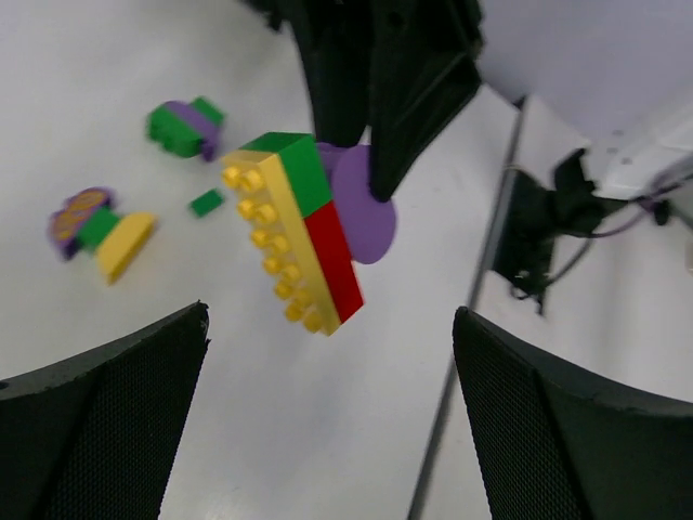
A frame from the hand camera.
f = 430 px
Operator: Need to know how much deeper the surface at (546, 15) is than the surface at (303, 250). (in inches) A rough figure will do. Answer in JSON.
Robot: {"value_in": 18}
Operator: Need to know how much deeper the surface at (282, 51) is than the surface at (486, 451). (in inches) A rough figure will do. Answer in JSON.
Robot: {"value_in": 17}
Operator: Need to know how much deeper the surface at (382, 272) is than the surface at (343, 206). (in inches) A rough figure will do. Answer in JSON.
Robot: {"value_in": 11}
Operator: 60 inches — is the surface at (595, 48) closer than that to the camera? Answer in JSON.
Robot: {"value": true}
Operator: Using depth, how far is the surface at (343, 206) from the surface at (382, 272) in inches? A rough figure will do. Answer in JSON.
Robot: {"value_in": 12}
